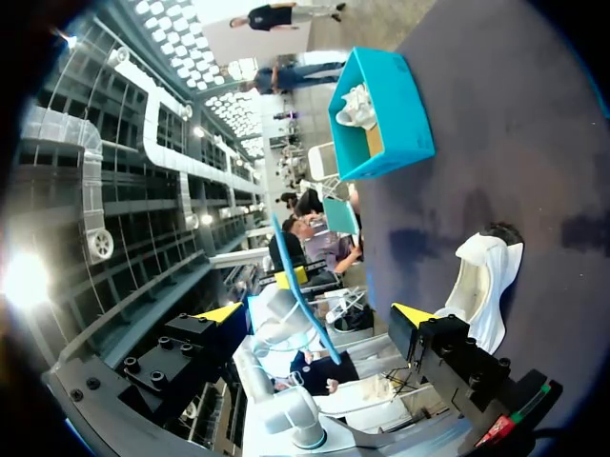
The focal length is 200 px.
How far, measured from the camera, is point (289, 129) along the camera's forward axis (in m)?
6.82

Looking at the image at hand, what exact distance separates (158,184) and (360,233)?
5284mm

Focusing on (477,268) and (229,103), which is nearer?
(477,268)

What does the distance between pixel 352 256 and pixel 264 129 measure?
271.59 inches

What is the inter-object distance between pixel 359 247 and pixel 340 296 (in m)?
2.73

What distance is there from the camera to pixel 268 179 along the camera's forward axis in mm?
7122

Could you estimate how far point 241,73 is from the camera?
15.285ft

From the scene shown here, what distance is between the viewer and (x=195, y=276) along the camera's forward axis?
16.466 feet

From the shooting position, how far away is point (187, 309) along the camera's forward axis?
4531 millimetres

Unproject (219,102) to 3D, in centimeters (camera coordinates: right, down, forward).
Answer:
(-360.4, -481.9, 552.0)

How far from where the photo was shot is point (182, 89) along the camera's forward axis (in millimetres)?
3969

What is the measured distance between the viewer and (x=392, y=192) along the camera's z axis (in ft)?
2.03

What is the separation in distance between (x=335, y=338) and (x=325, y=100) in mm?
4801

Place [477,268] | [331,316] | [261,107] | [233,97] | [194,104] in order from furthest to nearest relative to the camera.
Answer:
[261,107] → [233,97] → [194,104] → [331,316] → [477,268]

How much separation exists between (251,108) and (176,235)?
208.82 inches

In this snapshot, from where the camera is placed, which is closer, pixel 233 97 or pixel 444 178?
pixel 444 178

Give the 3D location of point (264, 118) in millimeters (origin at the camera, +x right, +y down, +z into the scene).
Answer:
(-2052, -4409, 6554)

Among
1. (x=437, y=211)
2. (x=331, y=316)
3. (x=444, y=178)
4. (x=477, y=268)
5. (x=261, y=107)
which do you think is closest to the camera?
(x=477, y=268)

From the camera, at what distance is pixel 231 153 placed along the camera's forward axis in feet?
22.27

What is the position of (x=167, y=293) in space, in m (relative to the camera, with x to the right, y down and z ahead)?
(-3.973, 1.572, 4.011)

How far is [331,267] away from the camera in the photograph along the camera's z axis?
6.094ft

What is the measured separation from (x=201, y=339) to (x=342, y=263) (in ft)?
5.78

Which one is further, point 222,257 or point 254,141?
point 254,141
